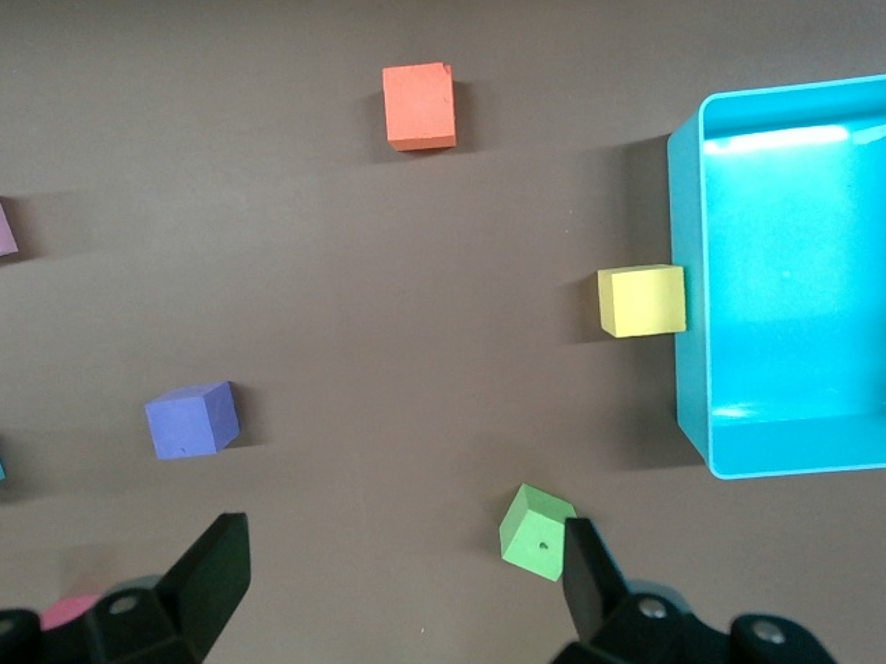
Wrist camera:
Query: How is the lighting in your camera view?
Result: The scene is evenly lit with soft shadows around the blocks and a bright glare inside the bin.
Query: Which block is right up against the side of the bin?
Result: the yellow block
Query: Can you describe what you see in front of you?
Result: Several coloured blocks are scattered on a plain grey-brown surface beside a bright blue bin, with two black gripper fingers reaching in from the bottom edge.
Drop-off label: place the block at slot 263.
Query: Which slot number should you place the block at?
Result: You should place the block at slot 263.
Query: How much up or down, in gripper terms, separates the jaws' aim from the green cube seen at 536,530? I need it in cm. Format: JSON Positive means down.
Result: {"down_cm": 17.2}
Query: The green cube seen at 536,530: left or right of the hand? Format: JSON
Result: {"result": "right"}
